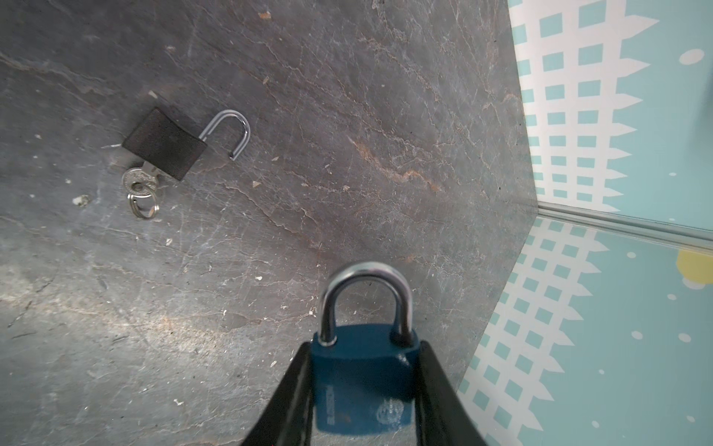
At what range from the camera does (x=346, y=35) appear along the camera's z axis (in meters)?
0.22

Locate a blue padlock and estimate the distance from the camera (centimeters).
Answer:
[362,385], 8.0 centimeters

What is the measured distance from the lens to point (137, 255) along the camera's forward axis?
160mm

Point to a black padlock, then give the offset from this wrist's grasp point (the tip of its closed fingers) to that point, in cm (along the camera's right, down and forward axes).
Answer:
(163, 143), offset (-11.6, -9.1, 5.3)

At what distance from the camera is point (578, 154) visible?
0.55 metres

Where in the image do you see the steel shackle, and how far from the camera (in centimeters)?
[363, 274], 7.8 centimeters

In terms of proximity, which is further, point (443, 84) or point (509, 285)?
point (509, 285)

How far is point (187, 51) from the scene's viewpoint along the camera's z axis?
0.15 metres

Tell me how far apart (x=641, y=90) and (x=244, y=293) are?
2.088ft

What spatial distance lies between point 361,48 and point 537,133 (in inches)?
20.61

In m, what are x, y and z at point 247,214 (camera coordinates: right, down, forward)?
(-0.090, -0.001, 0.198)

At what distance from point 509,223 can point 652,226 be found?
0.33m

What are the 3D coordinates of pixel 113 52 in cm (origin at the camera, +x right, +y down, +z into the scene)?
(-13.5, -8.3, 13.5)

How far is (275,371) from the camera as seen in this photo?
0.25 metres

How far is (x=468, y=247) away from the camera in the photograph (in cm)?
46.5

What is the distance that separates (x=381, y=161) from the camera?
0.911ft

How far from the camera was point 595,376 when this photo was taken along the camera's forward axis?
51.6cm

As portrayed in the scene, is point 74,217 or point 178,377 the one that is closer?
point 74,217

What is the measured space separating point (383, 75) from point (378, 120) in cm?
4.1

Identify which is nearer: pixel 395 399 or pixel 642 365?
pixel 395 399
